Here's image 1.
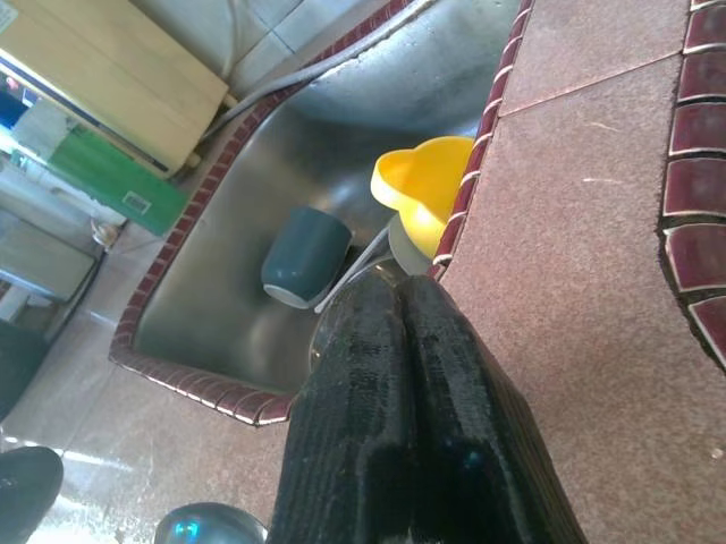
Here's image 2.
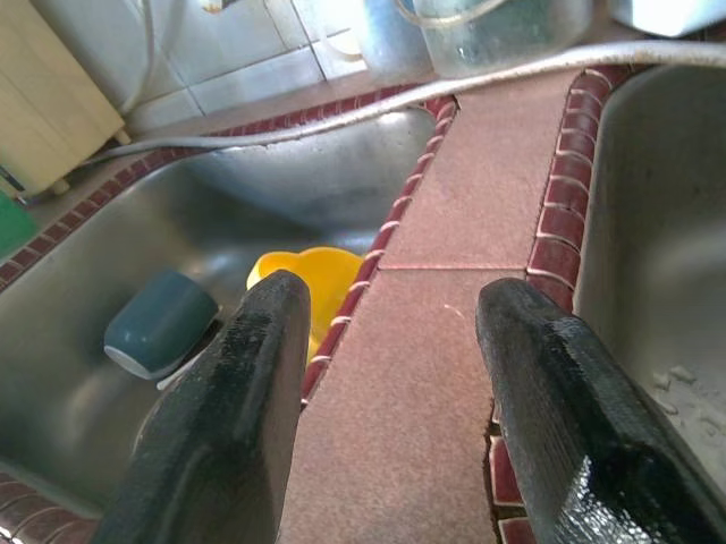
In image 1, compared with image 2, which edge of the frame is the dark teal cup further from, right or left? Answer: Left
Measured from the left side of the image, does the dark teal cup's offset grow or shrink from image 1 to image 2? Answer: Shrink
